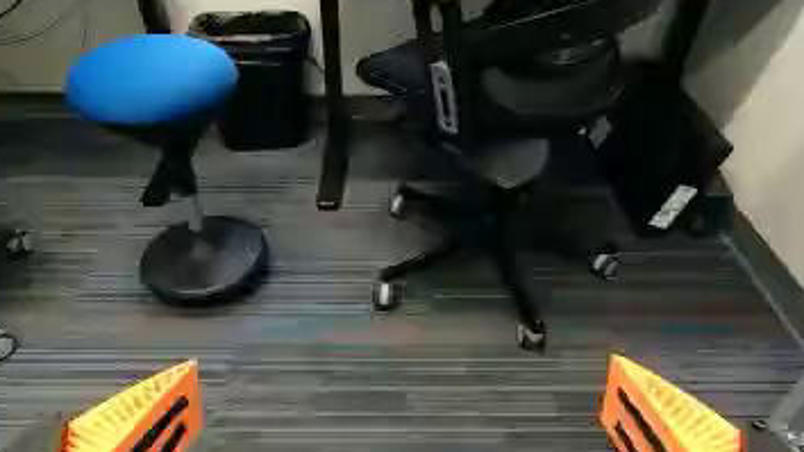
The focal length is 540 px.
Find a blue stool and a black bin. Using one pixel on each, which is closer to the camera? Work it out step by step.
Blue stool: at (151, 87), depth ≈ 100.5 cm
Black bin: at (266, 114), depth ≈ 185.9 cm
Comparison: 100.5 < 185.9
Closer to the camera: blue stool
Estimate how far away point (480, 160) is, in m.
1.21
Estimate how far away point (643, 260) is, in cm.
152.7
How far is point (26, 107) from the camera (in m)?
2.09
